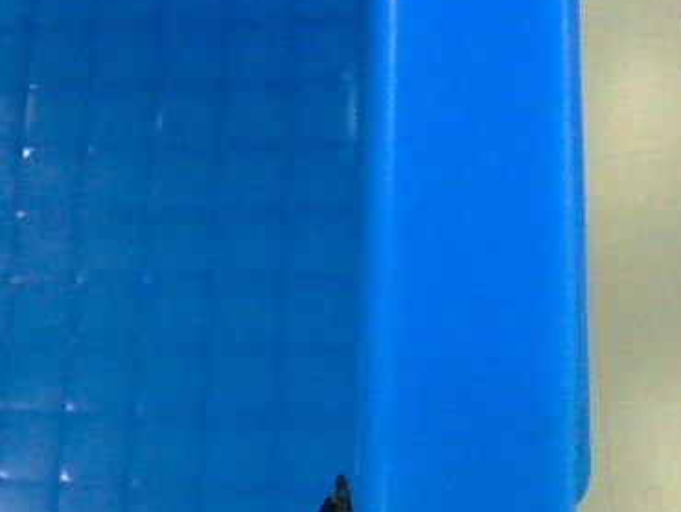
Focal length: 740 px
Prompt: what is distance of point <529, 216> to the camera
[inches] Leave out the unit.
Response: 2.6

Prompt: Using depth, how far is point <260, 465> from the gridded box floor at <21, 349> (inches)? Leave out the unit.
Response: 3.2

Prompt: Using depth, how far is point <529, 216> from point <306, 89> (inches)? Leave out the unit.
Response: 7.0

